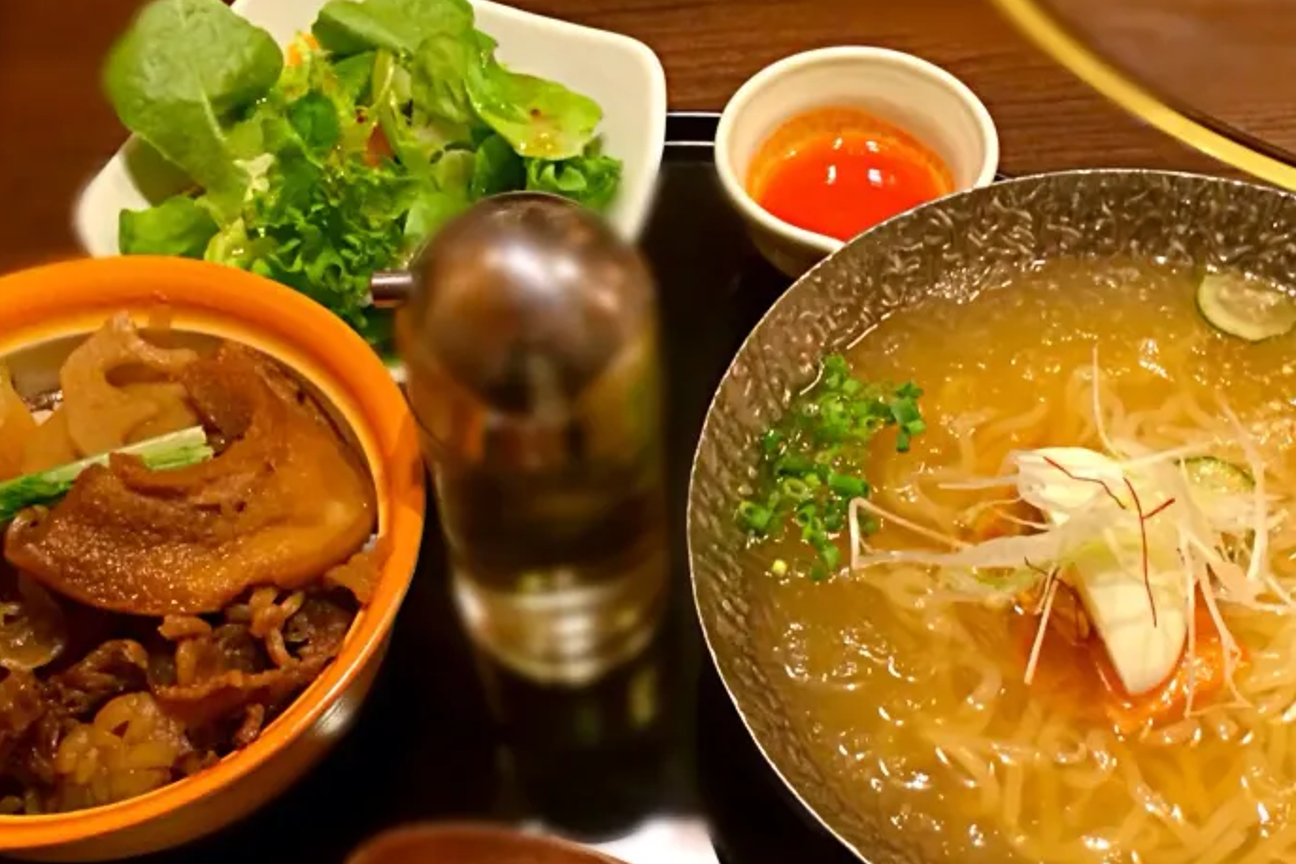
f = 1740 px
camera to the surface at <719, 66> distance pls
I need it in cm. 44.2
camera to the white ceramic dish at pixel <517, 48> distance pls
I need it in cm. 42.4
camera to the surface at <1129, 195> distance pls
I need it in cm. 37.2
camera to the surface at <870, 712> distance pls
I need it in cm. 33.4
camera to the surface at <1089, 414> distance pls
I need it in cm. 36.7
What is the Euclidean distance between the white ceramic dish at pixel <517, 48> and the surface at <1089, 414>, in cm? 16.7
